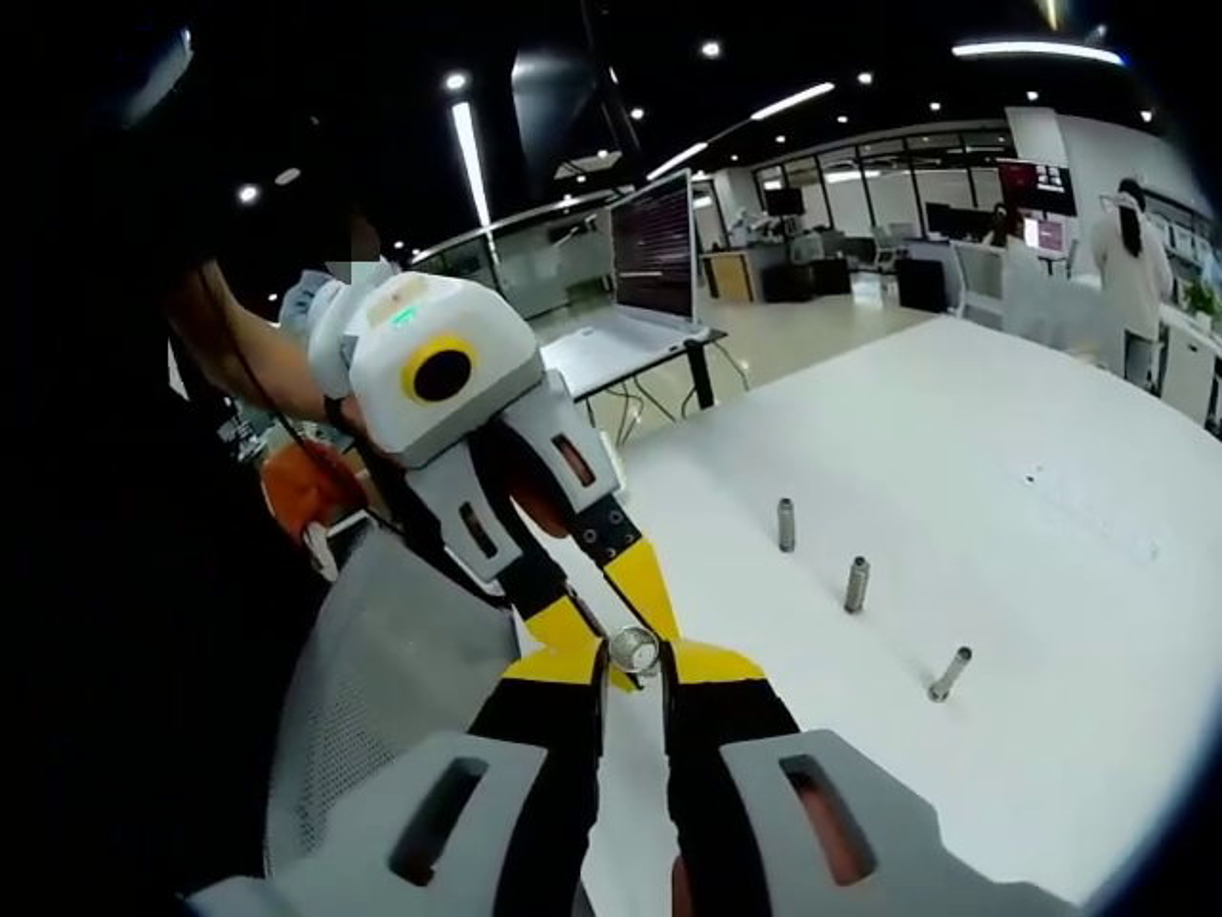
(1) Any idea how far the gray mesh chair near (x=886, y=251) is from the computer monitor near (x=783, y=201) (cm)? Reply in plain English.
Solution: The Euclidean distance from the gray mesh chair near (x=886, y=251) to the computer monitor near (x=783, y=201) measures 148.2 cm.
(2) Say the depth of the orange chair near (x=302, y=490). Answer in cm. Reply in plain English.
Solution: From where the picture was taken, the orange chair near (x=302, y=490) is about 113.2 cm away.
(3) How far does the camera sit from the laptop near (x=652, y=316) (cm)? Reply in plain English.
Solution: From where the picture was taken, the laptop near (x=652, y=316) is about 66.2 cm away.
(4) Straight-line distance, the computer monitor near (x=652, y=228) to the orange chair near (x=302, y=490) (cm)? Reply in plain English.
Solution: A straight line from the computer monitor near (x=652, y=228) to the orange chair near (x=302, y=490) would be 143.1 cm long.
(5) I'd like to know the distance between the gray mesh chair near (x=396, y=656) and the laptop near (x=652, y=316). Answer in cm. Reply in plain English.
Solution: The laptop near (x=652, y=316) lies at a distance from the gray mesh chair near (x=396, y=656) of about 61.8 cm.
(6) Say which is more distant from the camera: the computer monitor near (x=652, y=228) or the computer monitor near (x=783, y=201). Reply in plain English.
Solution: Between the computer monitor near (x=652, y=228) and the computer monitor near (x=783, y=201), the one lying at greater depth is the computer monitor near (x=783, y=201).
